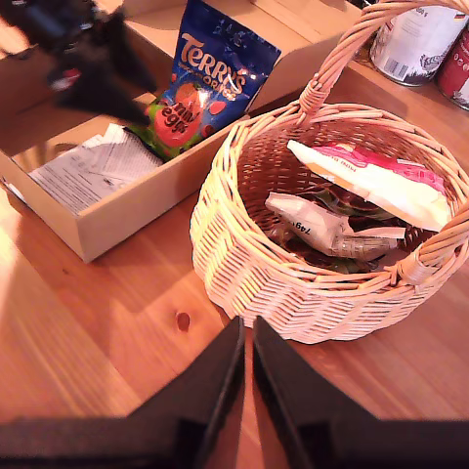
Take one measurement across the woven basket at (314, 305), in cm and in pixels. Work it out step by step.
Actual size ≈ 17.5 cm
Opposite edges: (302, 93), (459, 266)
Apparent size = √((459 − 302)² + (266 − 93)²) = 234 px
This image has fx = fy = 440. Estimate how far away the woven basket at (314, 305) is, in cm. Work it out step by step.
Depth = focal length × actual size / apparent size = 440 × 17.5 / 234 = 32.9 cm
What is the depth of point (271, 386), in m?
0.093
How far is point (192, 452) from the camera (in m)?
0.064
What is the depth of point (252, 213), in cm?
42.8
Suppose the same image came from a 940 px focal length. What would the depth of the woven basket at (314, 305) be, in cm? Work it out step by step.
Depth = focal length × actual size / apparent size = 940 × 17.5 / 234 = 70.3 cm
